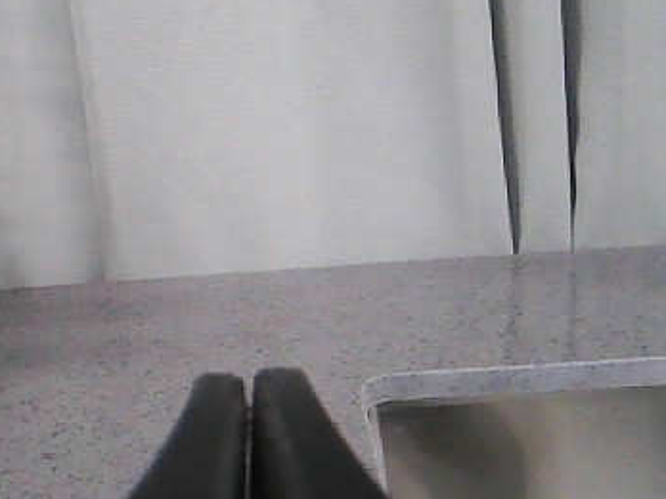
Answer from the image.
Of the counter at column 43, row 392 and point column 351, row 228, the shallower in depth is the counter at column 43, row 392.
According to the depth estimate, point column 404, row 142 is 68.6 cm from the camera.
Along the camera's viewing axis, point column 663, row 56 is 67.5 cm out.
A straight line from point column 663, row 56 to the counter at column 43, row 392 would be 47.1 cm long.
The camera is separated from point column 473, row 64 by 67.4 cm.
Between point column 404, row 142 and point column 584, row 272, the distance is 15.2 cm.
